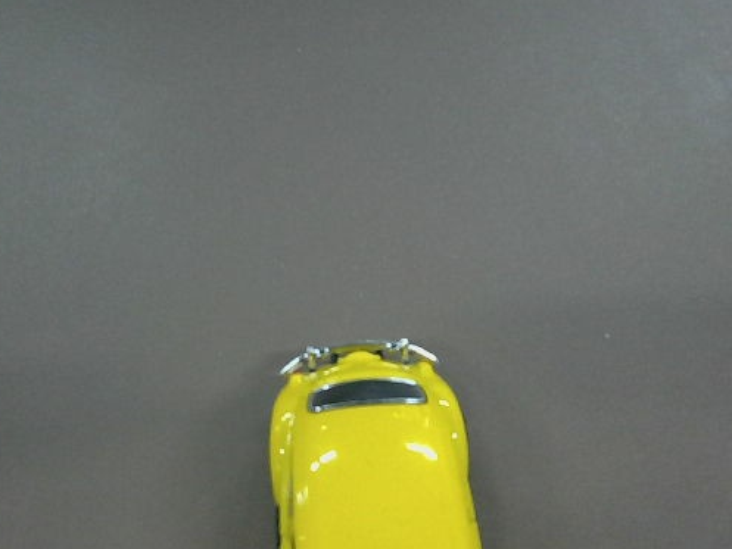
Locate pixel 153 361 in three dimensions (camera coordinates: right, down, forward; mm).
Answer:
(-60, 25, 189)

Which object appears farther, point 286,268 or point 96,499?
point 286,268

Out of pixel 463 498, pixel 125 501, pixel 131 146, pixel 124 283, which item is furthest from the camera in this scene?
pixel 131 146

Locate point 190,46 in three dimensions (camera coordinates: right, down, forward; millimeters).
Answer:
(-68, -88, 261)

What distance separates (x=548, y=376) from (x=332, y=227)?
79mm

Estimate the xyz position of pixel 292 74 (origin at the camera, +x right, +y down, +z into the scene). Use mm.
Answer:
(-27, -74, 253)

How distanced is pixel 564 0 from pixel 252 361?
195 mm

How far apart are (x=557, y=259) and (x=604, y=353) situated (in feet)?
0.11

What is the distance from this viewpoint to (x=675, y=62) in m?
0.26

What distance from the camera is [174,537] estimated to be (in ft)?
0.54

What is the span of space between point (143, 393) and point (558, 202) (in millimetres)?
141

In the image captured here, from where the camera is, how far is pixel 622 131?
239 millimetres

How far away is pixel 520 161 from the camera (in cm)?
23.1

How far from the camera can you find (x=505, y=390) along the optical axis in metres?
0.19

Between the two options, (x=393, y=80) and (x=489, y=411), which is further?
(x=393, y=80)

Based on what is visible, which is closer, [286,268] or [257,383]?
[257,383]

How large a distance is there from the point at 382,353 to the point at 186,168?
0.331ft

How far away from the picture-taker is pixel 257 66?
0.26 m

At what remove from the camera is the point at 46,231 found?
0.21 meters

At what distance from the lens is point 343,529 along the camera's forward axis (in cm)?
13.0

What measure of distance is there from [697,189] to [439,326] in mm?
100

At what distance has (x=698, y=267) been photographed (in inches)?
8.25

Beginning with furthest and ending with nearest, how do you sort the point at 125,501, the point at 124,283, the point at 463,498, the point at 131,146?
the point at 131,146 → the point at 124,283 → the point at 125,501 → the point at 463,498
